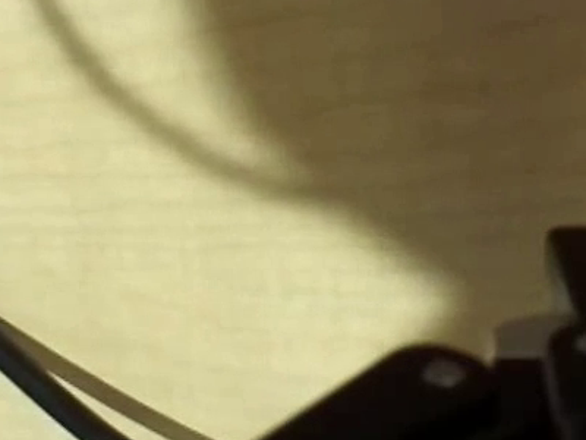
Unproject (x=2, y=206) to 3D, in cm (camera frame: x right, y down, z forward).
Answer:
(-7.2, -0.4, 28.4)

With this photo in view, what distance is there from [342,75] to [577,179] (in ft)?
0.182

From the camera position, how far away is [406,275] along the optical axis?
25.2 centimetres

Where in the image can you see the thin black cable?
(65,407)

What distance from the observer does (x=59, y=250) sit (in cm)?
28.5

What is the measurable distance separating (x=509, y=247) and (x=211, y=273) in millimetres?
76

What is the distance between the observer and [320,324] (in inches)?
10.57

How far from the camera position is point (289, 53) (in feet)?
0.764

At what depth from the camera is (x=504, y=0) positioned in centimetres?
21.0

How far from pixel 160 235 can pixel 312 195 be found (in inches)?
1.71

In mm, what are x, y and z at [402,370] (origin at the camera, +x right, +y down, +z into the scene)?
(12, 17, 120)

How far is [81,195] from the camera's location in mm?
273

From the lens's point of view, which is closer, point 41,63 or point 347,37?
point 347,37

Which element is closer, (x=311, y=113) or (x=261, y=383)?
(x=311, y=113)

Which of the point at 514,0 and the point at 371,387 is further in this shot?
the point at 514,0

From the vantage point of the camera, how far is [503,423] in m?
0.120

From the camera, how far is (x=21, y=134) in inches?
10.62

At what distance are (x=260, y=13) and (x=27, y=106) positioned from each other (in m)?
0.067
